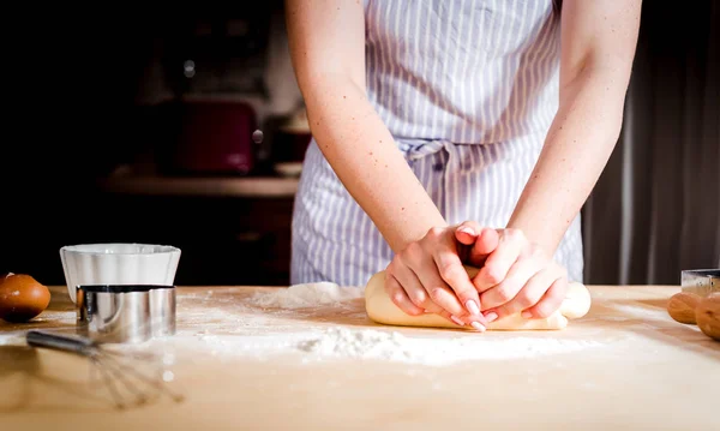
Input: Judging by depth only, is the wire whisk nearer to the viewer than the ball of dough at (x=514, y=322)?
Output: Yes
Input: How far is it from pixel (x=443, y=269) over to the ball of dough at (x=514, y=322), in m? Leave out the unit.
Output: 0.11
Input: Is pixel (x=102, y=334) more in the foreground than pixel (x=594, y=133)?
Output: Yes
Input: the depth at pixel (x=443, y=269), in m? Leave out the unit.
Output: 1.23
Input: What's the 3D distance the wire whisk at (x=111, y=367) to pixel (x=102, y=334), in m? Leave out the unit.
Output: 0.09
Input: please estimate depth for pixel (x=496, y=322)
[m] Leave out the unit.
Output: 1.26
